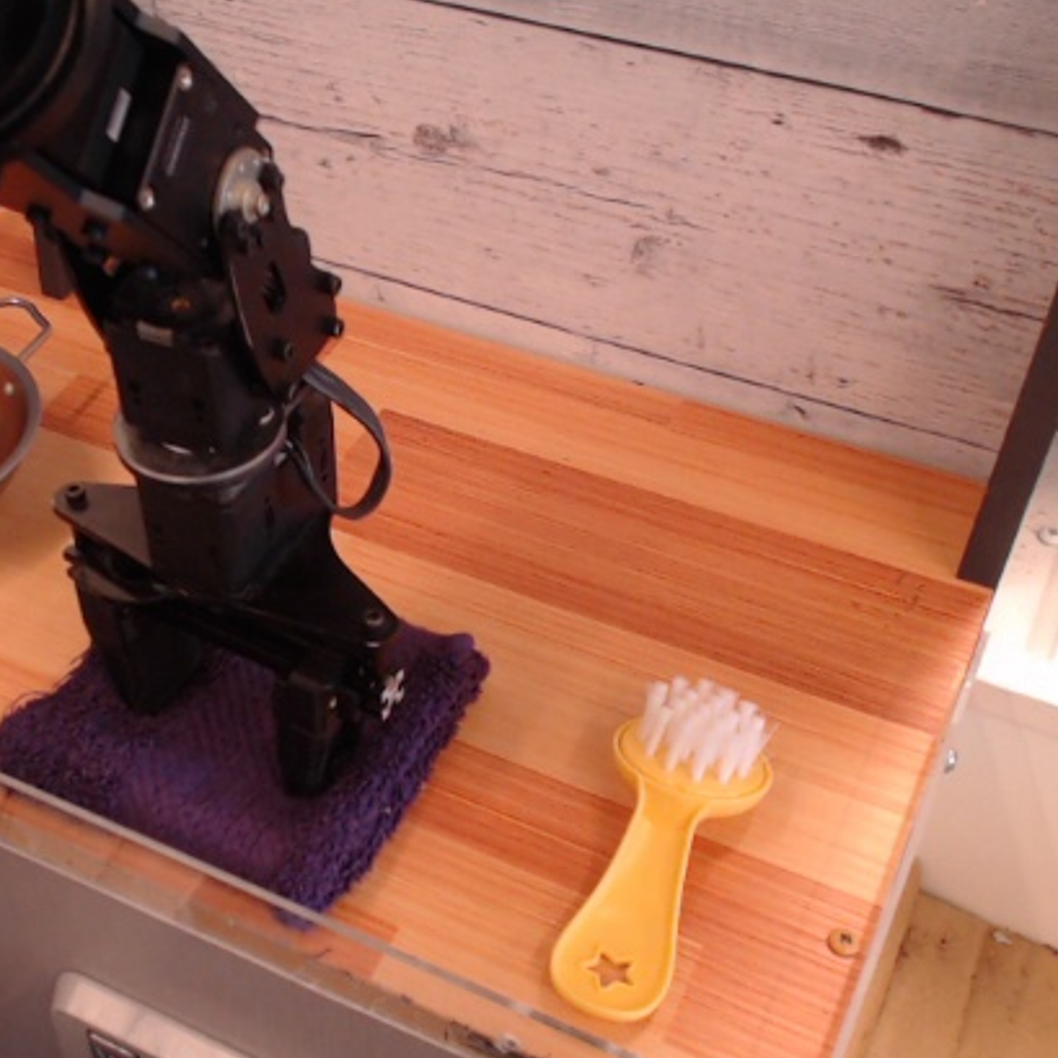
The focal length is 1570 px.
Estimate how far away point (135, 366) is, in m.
0.345
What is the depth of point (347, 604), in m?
0.383
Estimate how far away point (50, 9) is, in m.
0.237
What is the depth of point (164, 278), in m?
0.346
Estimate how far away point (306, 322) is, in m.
0.352
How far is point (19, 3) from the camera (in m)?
0.238
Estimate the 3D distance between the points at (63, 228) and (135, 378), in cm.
3.7
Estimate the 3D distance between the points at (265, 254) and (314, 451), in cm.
7.6
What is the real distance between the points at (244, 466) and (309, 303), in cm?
3.9
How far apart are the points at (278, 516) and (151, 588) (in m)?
0.049
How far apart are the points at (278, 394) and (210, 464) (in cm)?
2.2
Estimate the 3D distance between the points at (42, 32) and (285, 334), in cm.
11.5
